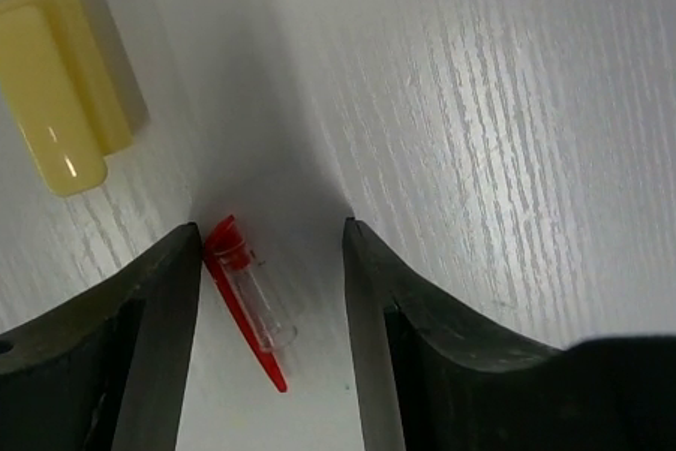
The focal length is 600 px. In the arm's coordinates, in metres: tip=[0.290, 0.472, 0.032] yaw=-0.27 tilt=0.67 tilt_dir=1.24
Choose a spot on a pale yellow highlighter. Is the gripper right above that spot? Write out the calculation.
Pale yellow highlighter: at (38, 39)
Spot straight below the gripper: (271, 233)
Offset right in the picture ≈ -0.048 m
Offset up in the picture ≈ 0.049 m
Picture right, in the arm's axes = (cos(yaw), sin(yaw)) = (cos(-0.27), sin(-0.27)) = (0.964, -0.267)
Picture up, in the arm's axes = (-sin(yaw), cos(yaw)) = (0.267, 0.964)
Move = offset right × picture right + offset up × picture up = -0.048 × (0.964, -0.267) + 0.049 × (0.267, 0.964) = (-0.033, 0.060) m
Goal = tip + move = (0.290, 0.472) + (-0.033, 0.060) = (0.257, 0.532) m
Length of the move = √((-0.033)² + 0.060²) = 0.068 m
Lined up (within 0.02 m)? 0.068 ≥ 0.02, so no
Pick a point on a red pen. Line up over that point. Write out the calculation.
Red pen: at (231, 261)
Spot straight below the gripper: (271, 233)
Offset right in the picture ≈ -0.010 m
Offset up in the picture ≈ -0.006 m
Picture right, in the arm's axes = (cos(yaw), sin(yaw)) = (cos(-0.27), sin(-0.27)) = (0.964, -0.267)
Picture up, in the arm's axes = (-sin(yaw), cos(yaw)) = (0.267, 0.964)
Move = offset right × picture right + offset up × picture up = -0.010 × (0.964, -0.267) + (-0.006) × (0.267, 0.964) = (-0.011, -0.003) m
Goal = tip + move = (0.290, 0.472) + (-0.011, -0.003) = (0.279, 0.469) m
Length of the move = √((-0.011)² + (-0.003)²) = 0.011 m
Already lined up (within 0.02 m)? 0.011 < 0.02, so yes
